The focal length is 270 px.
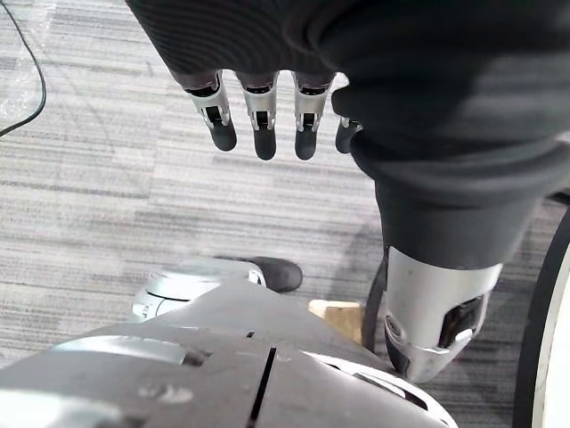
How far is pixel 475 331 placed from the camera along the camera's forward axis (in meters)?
0.083

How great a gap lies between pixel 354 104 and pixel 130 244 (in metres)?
0.589

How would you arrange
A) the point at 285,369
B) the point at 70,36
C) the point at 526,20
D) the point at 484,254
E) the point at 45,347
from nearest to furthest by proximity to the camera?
1. the point at 526,20
2. the point at 484,254
3. the point at 285,369
4. the point at 45,347
5. the point at 70,36

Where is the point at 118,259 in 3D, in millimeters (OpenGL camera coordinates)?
(-345, -72, -534)

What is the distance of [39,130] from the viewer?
22.26 inches

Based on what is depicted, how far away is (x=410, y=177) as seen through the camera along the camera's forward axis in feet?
0.190

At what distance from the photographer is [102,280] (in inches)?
20.73

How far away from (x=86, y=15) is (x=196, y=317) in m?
0.814

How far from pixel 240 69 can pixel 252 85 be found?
0.046 metres

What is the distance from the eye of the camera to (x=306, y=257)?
1.809 ft

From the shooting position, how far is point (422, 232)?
0.214 feet

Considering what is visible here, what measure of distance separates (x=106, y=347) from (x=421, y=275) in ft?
0.347

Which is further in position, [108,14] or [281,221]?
[108,14]

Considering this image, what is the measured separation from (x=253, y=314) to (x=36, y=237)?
23.59 inches

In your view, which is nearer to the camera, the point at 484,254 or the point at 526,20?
the point at 526,20

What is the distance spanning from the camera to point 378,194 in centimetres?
7.1

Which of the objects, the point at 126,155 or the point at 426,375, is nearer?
the point at 426,375

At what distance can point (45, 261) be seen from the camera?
526 mm

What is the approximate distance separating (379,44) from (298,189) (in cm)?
52.7

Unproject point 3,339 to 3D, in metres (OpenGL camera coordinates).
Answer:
(-0.548, -0.221, -0.501)

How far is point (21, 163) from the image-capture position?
21.77 inches

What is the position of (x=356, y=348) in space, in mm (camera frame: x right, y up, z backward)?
(32, -62, -134)

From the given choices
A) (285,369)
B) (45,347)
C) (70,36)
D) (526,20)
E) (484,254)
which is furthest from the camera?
(70,36)
